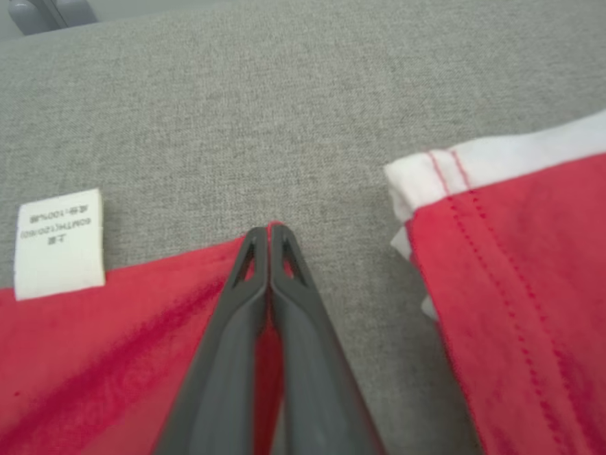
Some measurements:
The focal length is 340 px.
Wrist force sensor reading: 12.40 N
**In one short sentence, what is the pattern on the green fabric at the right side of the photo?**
The fabric at the right side is not green; it is plain red with a white edge.

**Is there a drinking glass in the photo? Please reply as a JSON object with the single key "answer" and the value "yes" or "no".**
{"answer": "no"}

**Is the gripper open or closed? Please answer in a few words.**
The gripper appears closed.

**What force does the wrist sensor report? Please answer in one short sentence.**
The wrist force sensor reports 12.40 N.

**What would you say the width of the label @ (60, 245) is? Roughly is fine.**
The label @ (60, 245): about 3 centimetres.

